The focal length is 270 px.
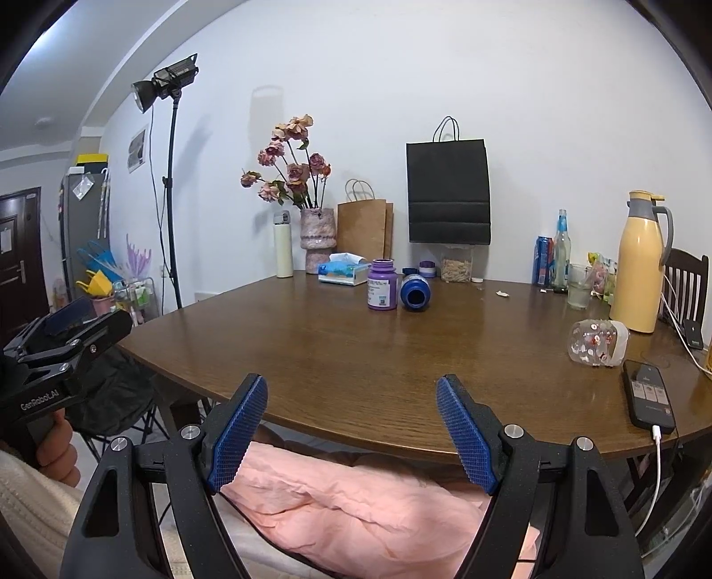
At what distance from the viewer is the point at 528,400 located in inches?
9.47

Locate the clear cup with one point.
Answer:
(599, 343)

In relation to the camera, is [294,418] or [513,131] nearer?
[294,418]

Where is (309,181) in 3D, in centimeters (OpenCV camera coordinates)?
(-14.5, -41.2, 86.7)

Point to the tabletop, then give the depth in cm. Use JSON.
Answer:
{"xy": [356, 356], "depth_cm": 37.0}

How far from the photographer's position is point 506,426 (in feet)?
0.24

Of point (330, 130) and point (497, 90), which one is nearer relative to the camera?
point (497, 90)

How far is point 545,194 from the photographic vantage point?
27.64 inches

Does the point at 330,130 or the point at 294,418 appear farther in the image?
the point at 330,130

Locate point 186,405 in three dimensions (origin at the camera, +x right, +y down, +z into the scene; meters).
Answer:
(-0.366, 0.229, 0.493)

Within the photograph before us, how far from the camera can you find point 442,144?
0.69m

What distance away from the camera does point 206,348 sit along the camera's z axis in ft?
1.29

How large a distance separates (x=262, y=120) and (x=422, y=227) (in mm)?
893

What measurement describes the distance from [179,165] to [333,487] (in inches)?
69.58

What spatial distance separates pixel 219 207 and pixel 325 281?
0.82m

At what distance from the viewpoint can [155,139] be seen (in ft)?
4.27

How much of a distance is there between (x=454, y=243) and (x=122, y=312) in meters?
0.79

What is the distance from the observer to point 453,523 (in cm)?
16.4

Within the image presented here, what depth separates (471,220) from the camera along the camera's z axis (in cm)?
71.4
